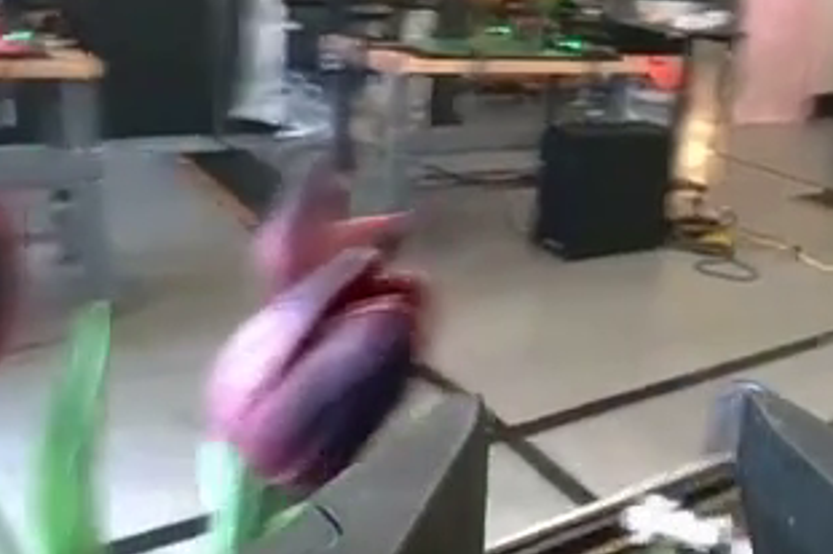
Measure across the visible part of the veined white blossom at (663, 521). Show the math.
Real size ≈ 7.7 cm
Endpoints: (622, 517), (729, 528)
Size in pixels = √((729 - 622)² + (528 - 517)²) = 108 px
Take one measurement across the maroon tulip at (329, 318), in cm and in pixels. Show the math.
Real size ≈ 8.7 cm
Endpoints: (276, 481), (362, 219)
Size in pixels = √((362 - 276)² + (481 - 219)²) = 276 px
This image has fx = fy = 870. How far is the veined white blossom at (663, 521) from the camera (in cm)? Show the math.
Distance from the camera = focal length · real size / size in pixels = 870 · 7.7 / 108 = 62.0 cm
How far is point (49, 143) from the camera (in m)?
2.816
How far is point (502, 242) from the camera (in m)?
4.104
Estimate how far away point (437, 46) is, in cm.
370.1
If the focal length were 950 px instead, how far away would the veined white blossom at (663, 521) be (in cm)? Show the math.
Distance from the camera = focal length · real size / size in pixels = 950 · 7.7 / 108 = 67.7 cm
